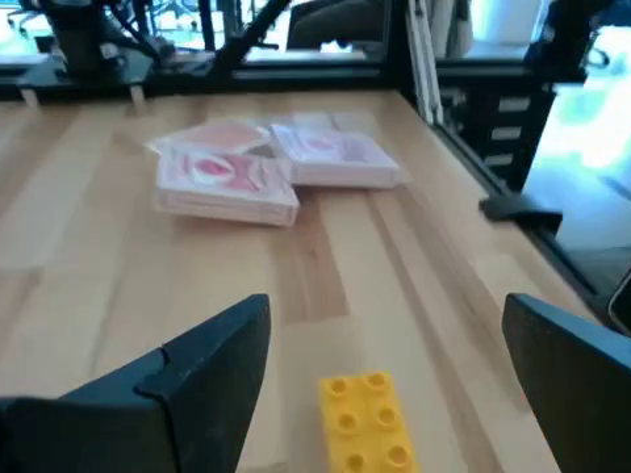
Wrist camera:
Query: Range to the spot at (324, 306), in centimetres? Just the number.
Result: 24.4
Query: What's the depth of the spot at (312, 405) in this frame, in centimetres? Just the number.
Result: 19.5
Query: How far does the camera sit from the spot at (544, 275), in centimetres? Just the number.
Result: 26.1
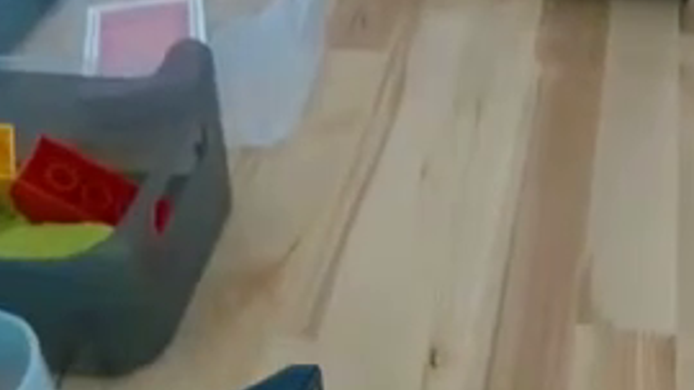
Query: Range to the spot at (412, 247), in centimetres? Just the number.
Result: 39.6
Query: What's the depth of the spot at (273, 168) in this frame, in centimetres? Just the number.
Result: 44.9
Query: How far does the camera sit from the spot at (453, 280), in centimetres? Just the number.
Result: 37.8
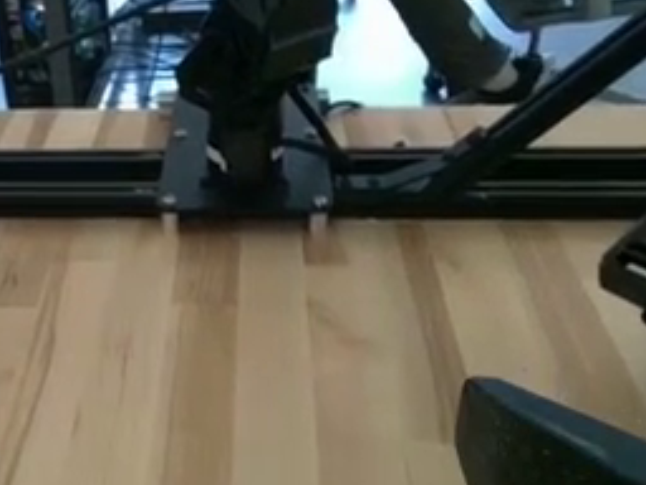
Query: Range to the spot at (341, 185), in centimetres? Just the number.
Result: 61.1
Query: What's the depth of the spot at (609, 263) in this frame, in centimetres? Just the number.
Result: 45.2
Query: How far does the camera sit from the spot at (76, 243), in centimetres? Just the number.
Result: 56.8
